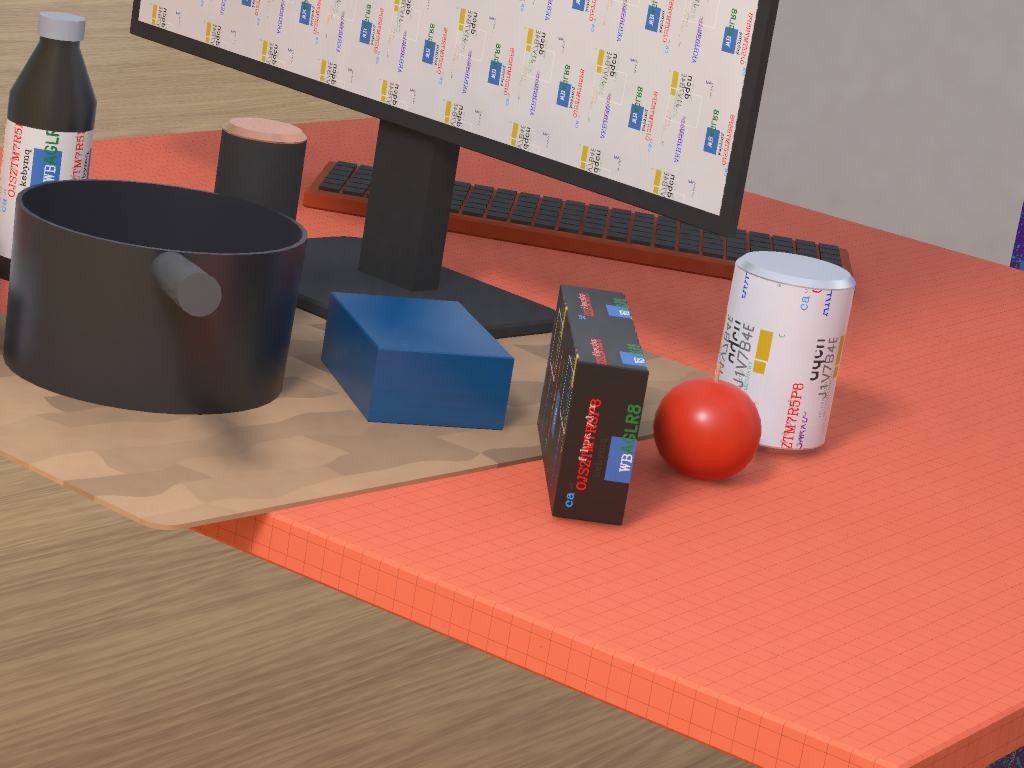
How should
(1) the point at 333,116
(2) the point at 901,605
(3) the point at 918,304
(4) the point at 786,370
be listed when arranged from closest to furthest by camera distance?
1. (2) the point at 901,605
2. (4) the point at 786,370
3. (3) the point at 918,304
4. (1) the point at 333,116

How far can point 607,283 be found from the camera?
202.6 centimetres

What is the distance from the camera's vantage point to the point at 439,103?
5.920 ft

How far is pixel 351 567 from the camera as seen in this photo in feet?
4.52

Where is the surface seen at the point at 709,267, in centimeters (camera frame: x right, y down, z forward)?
(15.3, -9.0, 209.9)

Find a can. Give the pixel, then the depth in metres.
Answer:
(786, 343), 1.626 metres

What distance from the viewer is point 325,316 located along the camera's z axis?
5.844ft

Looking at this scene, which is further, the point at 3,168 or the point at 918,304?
the point at 918,304

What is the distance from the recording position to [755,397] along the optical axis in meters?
1.64

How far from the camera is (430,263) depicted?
6.093 feet

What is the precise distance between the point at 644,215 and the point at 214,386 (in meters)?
0.74

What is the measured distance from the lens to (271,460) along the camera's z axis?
1.48 m

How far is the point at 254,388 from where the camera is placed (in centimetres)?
156.1

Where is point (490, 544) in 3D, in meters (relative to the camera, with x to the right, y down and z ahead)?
(-0.011, 0.084, 1.410)

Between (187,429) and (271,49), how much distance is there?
0.48 metres

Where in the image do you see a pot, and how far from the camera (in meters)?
(119, 306), 1.509 meters

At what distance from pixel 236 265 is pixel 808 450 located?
37.8cm

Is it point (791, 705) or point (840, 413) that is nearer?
point (791, 705)

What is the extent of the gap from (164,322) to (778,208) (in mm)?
1007
